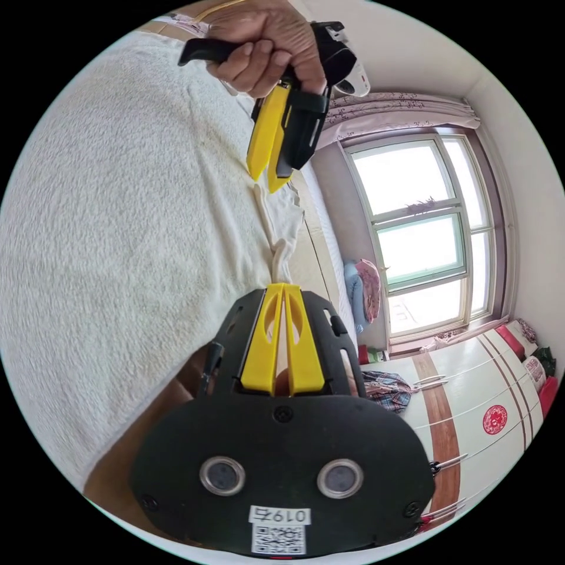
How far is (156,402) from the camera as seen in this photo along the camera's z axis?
3.10 inches

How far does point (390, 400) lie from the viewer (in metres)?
1.524

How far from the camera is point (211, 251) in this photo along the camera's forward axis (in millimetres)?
159

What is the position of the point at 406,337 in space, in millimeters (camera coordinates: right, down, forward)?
(2464, 944, 2644)

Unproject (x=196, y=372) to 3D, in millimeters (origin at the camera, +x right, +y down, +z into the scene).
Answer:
(-73, 70, 118)

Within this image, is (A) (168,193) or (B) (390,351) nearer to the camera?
(A) (168,193)

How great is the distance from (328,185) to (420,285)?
2.262 metres

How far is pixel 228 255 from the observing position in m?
0.181

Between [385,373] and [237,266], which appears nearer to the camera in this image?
[237,266]

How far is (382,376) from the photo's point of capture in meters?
1.912

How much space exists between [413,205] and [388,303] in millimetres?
1734

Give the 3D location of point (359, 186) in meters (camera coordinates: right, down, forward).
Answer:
(1.199, -1.600, 2.114)

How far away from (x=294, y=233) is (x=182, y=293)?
325 millimetres

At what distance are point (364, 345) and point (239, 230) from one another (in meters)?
3.066

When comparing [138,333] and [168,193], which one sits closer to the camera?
[138,333]

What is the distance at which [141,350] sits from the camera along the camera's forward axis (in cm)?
7.9

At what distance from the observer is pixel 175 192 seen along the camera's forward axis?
0.125 metres

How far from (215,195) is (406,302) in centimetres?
332.5

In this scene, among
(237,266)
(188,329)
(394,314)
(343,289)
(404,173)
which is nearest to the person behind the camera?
(188,329)

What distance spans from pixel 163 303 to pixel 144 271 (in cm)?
2.8

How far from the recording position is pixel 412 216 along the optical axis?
2.039 meters

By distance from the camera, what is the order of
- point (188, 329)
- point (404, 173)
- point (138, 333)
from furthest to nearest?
point (404, 173) > point (188, 329) > point (138, 333)

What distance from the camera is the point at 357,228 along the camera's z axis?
219.6 centimetres
